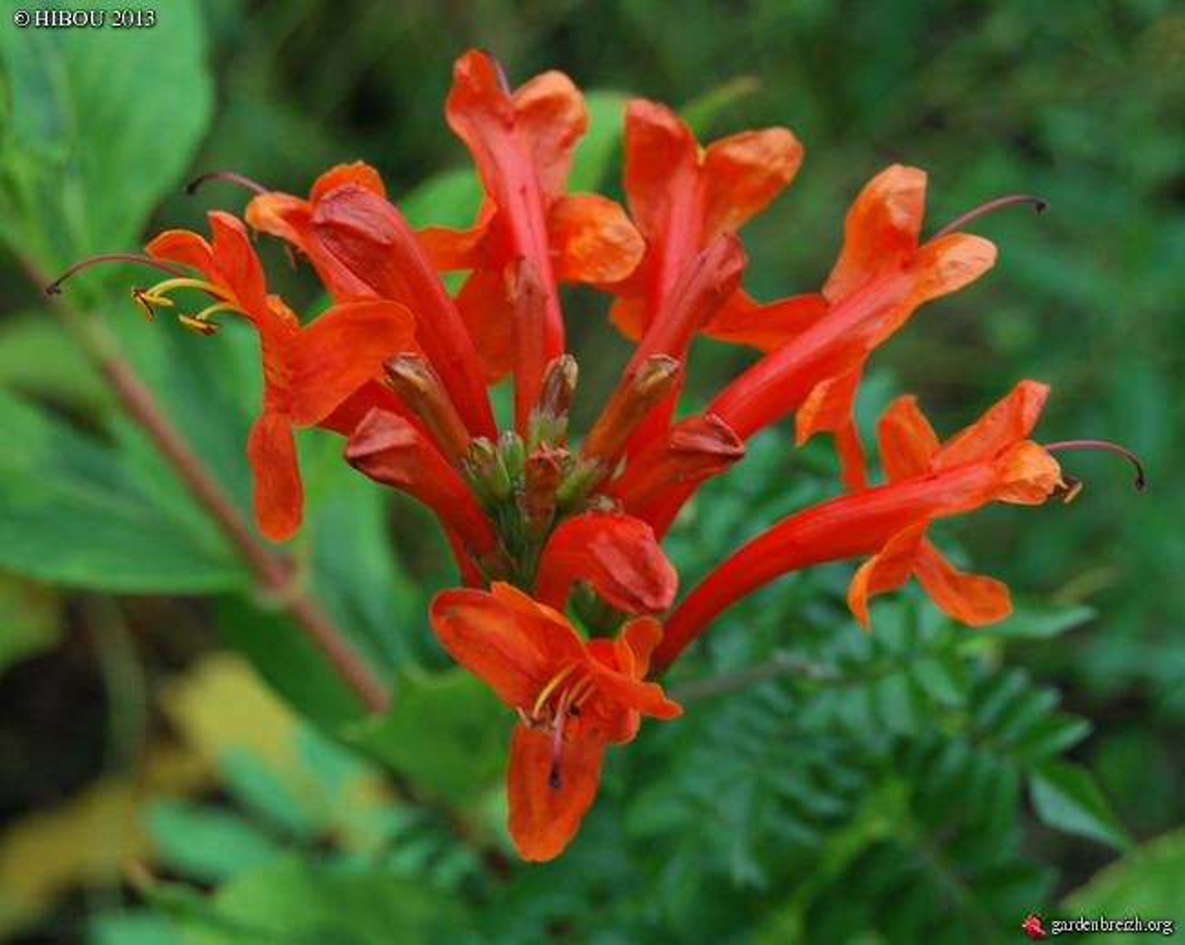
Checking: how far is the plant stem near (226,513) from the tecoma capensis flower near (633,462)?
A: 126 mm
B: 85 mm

B

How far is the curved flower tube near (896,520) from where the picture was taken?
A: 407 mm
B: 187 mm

B

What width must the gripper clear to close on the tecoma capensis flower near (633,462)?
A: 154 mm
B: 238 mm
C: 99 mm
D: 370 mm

C

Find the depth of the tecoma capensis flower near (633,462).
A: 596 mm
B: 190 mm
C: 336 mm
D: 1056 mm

B

